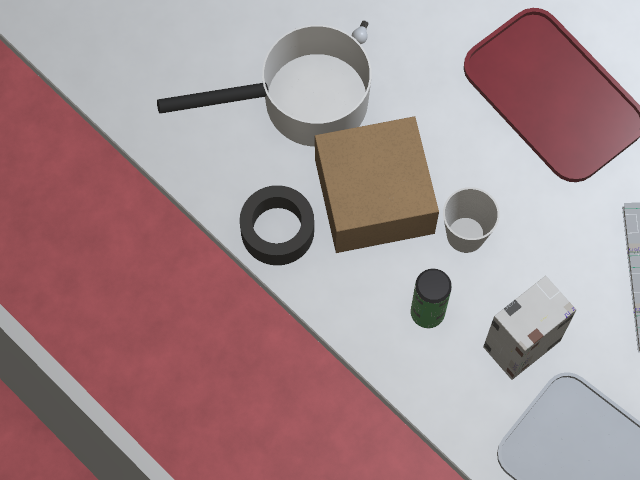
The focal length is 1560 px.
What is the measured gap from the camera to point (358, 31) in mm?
2520

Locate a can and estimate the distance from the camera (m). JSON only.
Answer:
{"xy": [430, 298], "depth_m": 2.251}

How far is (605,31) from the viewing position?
2548 millimetres

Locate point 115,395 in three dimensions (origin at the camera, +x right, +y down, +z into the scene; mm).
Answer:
(-392, 298, 2990)

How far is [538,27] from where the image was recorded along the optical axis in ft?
8.36

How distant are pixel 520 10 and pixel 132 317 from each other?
99.7cm

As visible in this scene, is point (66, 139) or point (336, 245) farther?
point (66, 139)

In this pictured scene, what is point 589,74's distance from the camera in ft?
8.26

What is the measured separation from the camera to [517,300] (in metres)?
2.22

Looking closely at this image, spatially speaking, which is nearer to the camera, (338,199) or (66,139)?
(338,199)

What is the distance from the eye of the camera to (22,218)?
10.216ft

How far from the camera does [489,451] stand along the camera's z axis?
2311 mm

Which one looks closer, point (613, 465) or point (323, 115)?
point (613, 465)

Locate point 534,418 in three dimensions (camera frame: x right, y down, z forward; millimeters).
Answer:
(320, 266, 2325)

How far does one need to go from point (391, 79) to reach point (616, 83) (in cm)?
36.1

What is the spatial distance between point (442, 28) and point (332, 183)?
0.37 m

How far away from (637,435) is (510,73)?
2.025 feet

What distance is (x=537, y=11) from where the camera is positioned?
2.54 meters
